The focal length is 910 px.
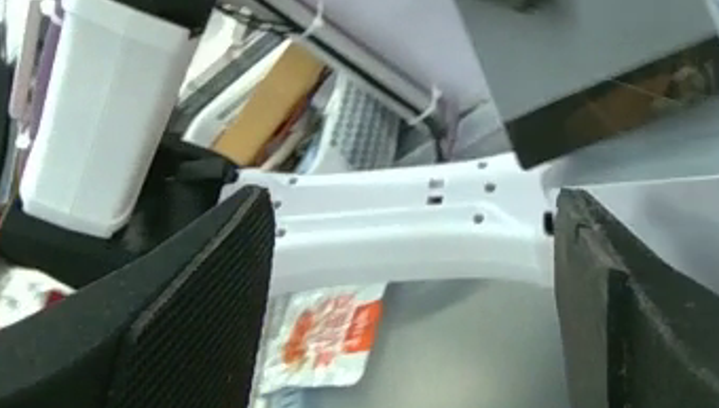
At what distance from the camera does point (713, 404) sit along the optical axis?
63 millimetres

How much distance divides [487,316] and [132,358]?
624 mm

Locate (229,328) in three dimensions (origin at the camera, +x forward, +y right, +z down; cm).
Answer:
(11.8, -1.6, 1.5)

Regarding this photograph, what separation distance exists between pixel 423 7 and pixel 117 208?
0.39 meters

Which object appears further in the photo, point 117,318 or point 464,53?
point 464,53

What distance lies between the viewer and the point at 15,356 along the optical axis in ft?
0.28

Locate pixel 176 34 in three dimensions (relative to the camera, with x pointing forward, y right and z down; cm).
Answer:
(37.2, -7.3, -6.9)

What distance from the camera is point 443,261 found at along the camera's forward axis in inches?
18.72

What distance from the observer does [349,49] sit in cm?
79.7

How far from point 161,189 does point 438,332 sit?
0.938ft

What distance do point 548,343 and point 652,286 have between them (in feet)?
1.79

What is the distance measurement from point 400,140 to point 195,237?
0.77 meters

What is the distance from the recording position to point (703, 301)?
95mm

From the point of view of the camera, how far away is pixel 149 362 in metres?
0.09

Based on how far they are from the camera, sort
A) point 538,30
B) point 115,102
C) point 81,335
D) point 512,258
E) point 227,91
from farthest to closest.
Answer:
point 227,91
point 512,258
point 115,102
point 538,30
point 81,335

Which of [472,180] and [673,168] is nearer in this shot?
[673,168]

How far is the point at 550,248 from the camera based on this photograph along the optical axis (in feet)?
1.46

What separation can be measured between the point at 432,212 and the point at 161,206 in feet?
0.53

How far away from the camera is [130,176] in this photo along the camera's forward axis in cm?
45.6

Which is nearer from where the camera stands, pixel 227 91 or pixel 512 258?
pixel 512 258

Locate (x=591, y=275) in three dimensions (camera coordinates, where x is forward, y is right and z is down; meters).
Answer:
(0.106, 0.027, 0.008)

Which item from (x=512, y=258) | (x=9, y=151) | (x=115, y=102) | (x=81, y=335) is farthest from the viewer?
(x=9, y=151)

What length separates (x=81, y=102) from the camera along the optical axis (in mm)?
413
